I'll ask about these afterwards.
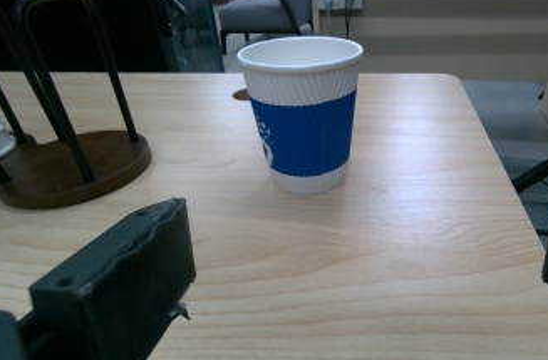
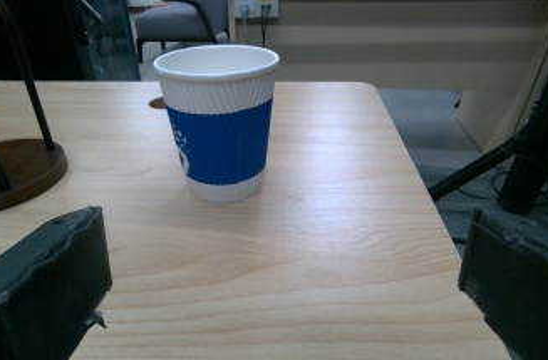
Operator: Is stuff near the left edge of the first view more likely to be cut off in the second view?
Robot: yes
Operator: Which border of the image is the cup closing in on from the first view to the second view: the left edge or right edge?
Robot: left edge
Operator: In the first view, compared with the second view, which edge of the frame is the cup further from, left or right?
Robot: left
